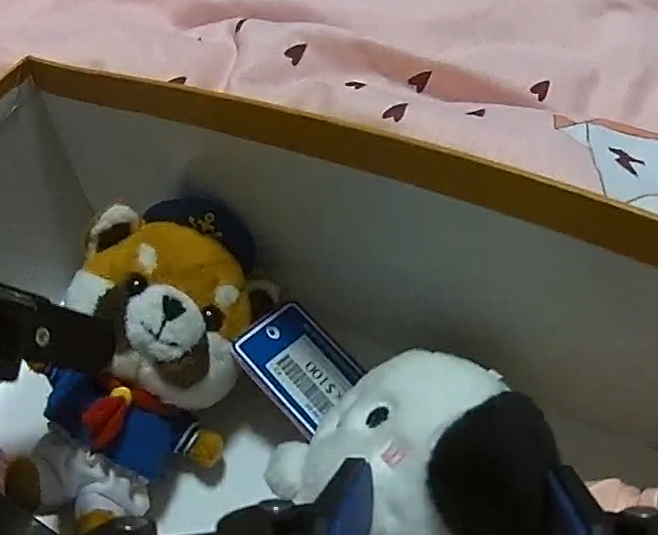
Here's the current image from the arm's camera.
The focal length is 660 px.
pixel column 0, row 66 depth - 34.5 cm
pixel column 417, row 34 depth - 39.6 cm
pixel column 378, row 7 depth - 42.0 cm
pixel column 537, row 496 depth - 13.0 cm
pixel column 216, row 404 depth - 26.3 cm
pixel column 314, row 289 depth - 26.1 cm
depth reading for pixel column 392, row 41 - 38.7 cm
spatial distance pixel column 378, row 7 to pixel column 417, row 34 - 4.2 cm
